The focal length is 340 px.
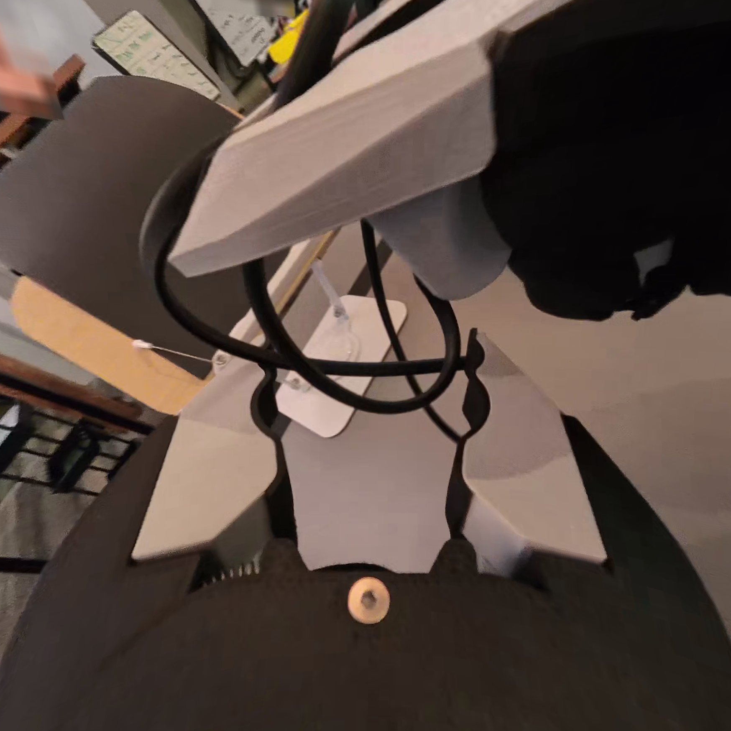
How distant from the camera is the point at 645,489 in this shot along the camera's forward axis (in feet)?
0.83

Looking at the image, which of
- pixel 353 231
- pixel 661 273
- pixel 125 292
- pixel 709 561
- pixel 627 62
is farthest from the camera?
pixel 353 231

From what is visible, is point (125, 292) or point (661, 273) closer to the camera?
point (661, 273)

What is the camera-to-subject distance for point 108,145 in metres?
0.42

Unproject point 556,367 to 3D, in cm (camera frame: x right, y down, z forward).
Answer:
(19.2, 0.3, 33.4)

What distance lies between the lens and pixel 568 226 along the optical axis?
0.229ft

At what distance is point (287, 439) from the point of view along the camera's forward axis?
498mm

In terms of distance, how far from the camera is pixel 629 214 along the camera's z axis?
0.238 ft

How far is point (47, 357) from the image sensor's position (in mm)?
3141

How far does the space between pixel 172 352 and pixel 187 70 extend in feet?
4.87

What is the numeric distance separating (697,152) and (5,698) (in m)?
0.13

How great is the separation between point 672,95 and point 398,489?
36.1cm

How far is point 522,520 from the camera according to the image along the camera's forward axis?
0.06 meters

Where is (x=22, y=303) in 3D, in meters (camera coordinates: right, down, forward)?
(-0.351, -0.062, 0.352)

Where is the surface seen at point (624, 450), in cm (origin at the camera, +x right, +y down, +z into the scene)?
(21.2, 7.0, 27.2)

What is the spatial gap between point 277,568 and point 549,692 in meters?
0.04

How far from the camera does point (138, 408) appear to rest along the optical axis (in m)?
2.47

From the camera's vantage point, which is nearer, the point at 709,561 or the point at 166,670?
the point at 166,670

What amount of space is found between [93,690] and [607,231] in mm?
124

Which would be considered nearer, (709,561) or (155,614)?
(155,614)

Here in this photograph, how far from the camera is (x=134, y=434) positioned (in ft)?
7.94

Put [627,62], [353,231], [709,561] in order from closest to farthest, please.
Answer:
[627,62]
[709,561]
[353,231]

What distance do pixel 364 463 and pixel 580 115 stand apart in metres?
0.39
